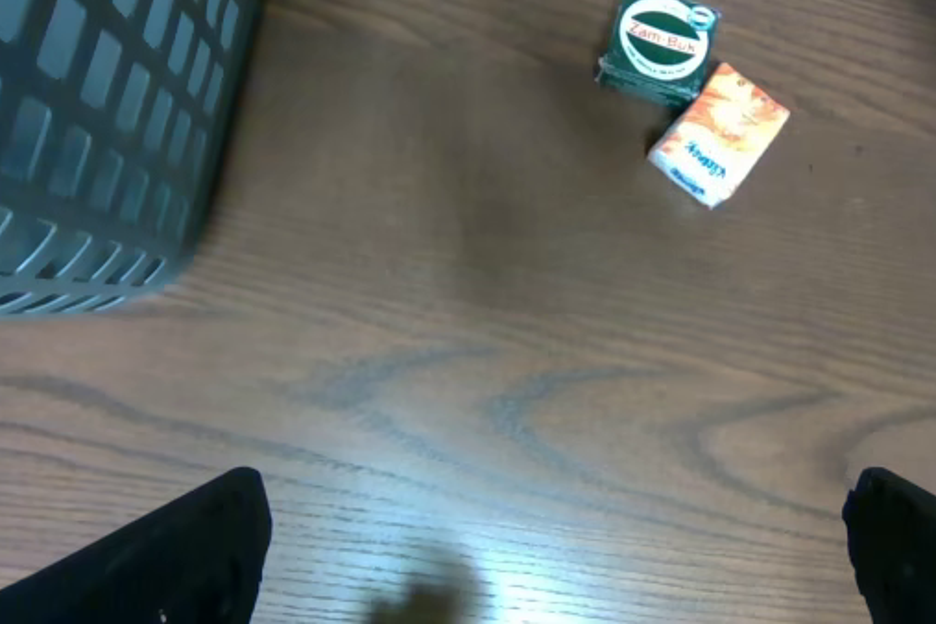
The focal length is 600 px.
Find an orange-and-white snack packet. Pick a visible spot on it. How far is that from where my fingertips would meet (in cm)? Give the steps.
Where the fingertips would meet: at (547, 505), depth ≈ 9.5 cm
Orange-and-white snack packet: at (706, 154), depth ≈ 35.4 cm
Ahead = object depth − fingertip depth = 35.4 − 9.5 = 25.9 cm
Right of the fingertips ≈ 9.1 cm
Down from the fingertips ≈ -11.6 cm
Total distance = √(ahead² + right² + down²) = √(25.9² + 9.1² + (-11.6)²) = 29.8 cm
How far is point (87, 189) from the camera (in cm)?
22.1
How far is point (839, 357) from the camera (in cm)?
37.8
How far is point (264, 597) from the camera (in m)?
0.325
